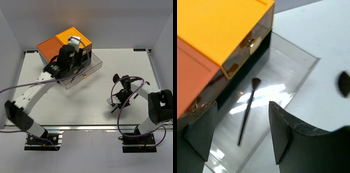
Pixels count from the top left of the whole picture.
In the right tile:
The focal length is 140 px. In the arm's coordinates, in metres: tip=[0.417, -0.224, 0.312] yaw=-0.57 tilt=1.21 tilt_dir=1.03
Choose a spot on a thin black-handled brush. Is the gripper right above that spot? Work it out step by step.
Thin black-handled brush: at (247, 108)
Going straight down, the gripper lands at: (253, 124)
Offset right in the image: about -0.018 m
Offset up in the image: about 0.049 m
Image right, in the arm's axes = (cos(yaw), sin(yaw)) = (cos(-0.57), sin(-0.57)) = (0.842, -0.540)
Image up, in the arm's axes = (-sin(yaw), cos(yaw)) = (0.540, 0.842)
Move = offset right * image right + offset up * image up = -0.018 * (0.842, -0.540) + 0.049 * (0.540, 0.842) = (0.011, 0.051) m
Goal = tip + move = (0.417, -0.224) + (0.011, 0.051) = (0.428, -0.173) m
Length of the move = sqrt(0.011^2 + 0.051^2) = 0.052 m
Lined up (within 0.02 m)? 0.052 >= 0.02, so no
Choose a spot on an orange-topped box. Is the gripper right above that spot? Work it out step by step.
Orange-topped box: at (203, 32)
Going straight down, the gripper lands at: (253, 124)
Offset right in the image: about -0.080 m
Offset up in the image: about 0.145 m
Image right, in the arm's axes = (cos(yaw), sin(yaw)) = (cos(-0.57), sin(-0.57)) = (0.842, -0.540)
Image up, in the arm's axes = (-sin(yaw), cos(yaw)) = (0.540, 0.842)
Move = offset right * image right + offset up * image up = -0.080 * (0.842, -0.540) + 0.145 * (0.540, 0.842) = (0.011, 0.165) m
Goal = tip + move = (0.417, -0.224) + (0.011, 0.165) = (0.428, -0.059) m
Length of the move = sqrt(0.011^2 + 0.165^2) = 0.165 m
Lined up (within 0.02 m)? 0.165 >= 0.02, so no
